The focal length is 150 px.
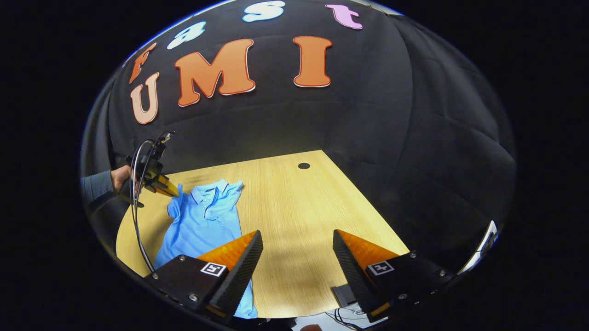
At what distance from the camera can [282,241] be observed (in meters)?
0.324

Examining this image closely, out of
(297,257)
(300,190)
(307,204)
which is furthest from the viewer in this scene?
(300,190)

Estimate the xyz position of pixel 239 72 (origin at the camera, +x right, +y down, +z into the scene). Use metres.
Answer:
(-0.223, -0.441, 0.439)

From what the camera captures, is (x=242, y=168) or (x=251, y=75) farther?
(x=242, y=168)

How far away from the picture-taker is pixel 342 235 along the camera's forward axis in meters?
0.128

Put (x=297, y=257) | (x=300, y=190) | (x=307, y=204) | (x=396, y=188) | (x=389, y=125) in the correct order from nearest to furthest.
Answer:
(x=297, y=257) < (x=307, y=204) < (x=300, y=190) < (x=389, y=125) < (x=396, y=188)

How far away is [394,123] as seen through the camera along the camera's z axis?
583 mm

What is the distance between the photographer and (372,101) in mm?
612

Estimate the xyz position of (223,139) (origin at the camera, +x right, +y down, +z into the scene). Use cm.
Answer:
(-33.9, -15.7, 62.9)

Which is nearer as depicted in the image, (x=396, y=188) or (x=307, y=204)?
(x=307, y=204)

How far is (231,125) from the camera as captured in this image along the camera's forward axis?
1.946 feet

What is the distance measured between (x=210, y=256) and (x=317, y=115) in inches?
27.42

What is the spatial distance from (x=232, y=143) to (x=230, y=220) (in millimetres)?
431

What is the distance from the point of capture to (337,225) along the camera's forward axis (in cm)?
35.8

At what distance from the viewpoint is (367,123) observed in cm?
66.0

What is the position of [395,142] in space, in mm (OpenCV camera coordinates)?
(506, -152, 616)

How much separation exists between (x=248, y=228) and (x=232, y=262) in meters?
0.315

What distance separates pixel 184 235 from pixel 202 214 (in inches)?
4.29

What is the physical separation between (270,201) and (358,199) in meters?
0.285

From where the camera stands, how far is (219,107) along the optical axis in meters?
0.520

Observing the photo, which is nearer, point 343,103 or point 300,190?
point 300,190

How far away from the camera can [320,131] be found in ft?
2.346

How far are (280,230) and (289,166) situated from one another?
36.5 centimetres
